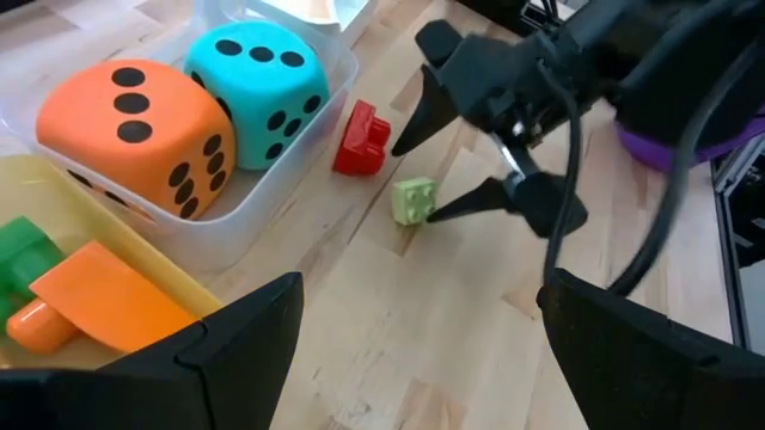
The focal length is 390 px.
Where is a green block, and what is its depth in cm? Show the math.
Pixel: (415, 190)
Endpoints: (414, 179), (414, 223)
Apparent size = 223 - 179 = 44 px
True size ≈ 3.7 cm
Distance = focal length * true size / apparent size = 390 * 3.7 / 44 = 32.8 cm
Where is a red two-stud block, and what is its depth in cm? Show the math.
Pixel: (360, 159)
Endpoints: (354, 175), (374, 116)
Apparent size = sqrt((374 - 354)^2 + (175 - 116)^2) = 62 px
True size ≈ 5.7 cm
Distance = focal length * true size / apparent size = 390 * 5.7 / 62 = 35.9 cm
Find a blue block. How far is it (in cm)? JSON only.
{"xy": [254, 63], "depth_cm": 26.4}
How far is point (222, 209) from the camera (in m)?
0.294
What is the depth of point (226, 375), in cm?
6.6
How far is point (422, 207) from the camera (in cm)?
32.8
